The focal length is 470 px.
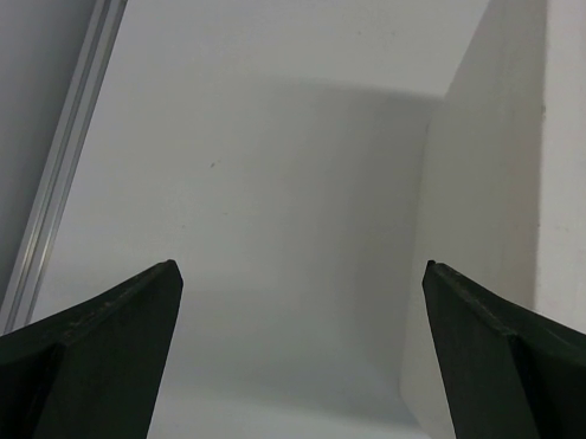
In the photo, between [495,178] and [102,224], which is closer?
[495,178]

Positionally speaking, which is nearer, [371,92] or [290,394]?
[290,394]

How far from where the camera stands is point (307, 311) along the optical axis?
16.52 inches

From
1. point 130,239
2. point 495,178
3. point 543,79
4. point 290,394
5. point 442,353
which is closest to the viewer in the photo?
point 442,353

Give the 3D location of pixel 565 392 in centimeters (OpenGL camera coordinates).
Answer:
(3.9, -2.5, -6.3)

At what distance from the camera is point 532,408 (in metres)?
0.073

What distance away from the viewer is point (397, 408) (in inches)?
15.53

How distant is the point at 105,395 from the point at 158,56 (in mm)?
450

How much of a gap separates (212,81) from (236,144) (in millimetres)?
75

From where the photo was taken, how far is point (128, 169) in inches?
18.33

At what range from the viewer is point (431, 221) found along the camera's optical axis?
1.152 ft

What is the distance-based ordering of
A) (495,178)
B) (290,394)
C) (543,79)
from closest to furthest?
1. (543,79)
2. (495,178)
3. (290,394)

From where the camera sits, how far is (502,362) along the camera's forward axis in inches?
3.35

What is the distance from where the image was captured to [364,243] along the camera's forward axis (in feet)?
1.400

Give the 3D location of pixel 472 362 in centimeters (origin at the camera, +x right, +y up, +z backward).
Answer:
(4.1, -3.2, -10.2)

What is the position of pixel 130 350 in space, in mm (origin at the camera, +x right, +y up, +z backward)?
(-39, -32, -116)

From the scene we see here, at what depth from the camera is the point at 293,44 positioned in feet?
1.562

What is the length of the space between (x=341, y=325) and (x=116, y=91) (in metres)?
0.327

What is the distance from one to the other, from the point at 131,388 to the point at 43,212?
1.423 ft

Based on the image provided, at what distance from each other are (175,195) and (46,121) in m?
0.216

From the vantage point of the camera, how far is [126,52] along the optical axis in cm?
49.4

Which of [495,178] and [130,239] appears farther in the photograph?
[130,239]

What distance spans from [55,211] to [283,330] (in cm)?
26.0
